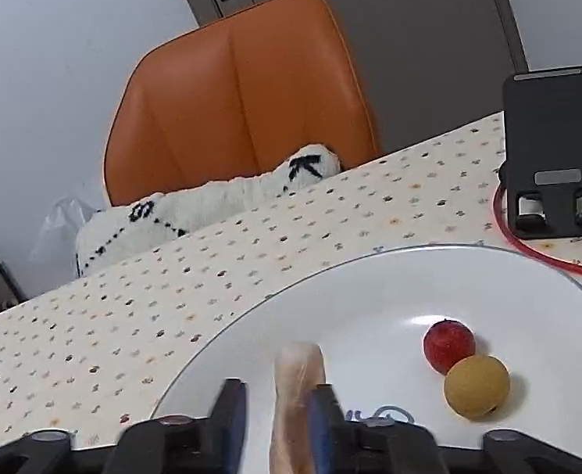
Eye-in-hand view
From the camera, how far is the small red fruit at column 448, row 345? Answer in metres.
0.250 m.
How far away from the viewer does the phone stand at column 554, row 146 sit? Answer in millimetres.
332 mm.
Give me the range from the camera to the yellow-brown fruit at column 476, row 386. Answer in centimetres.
22.0 cm.
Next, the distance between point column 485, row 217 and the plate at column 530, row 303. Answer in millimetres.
139 mm.
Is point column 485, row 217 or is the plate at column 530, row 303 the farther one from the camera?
Point column 485, row 217.
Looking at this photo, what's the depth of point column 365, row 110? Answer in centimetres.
65.8 cm.
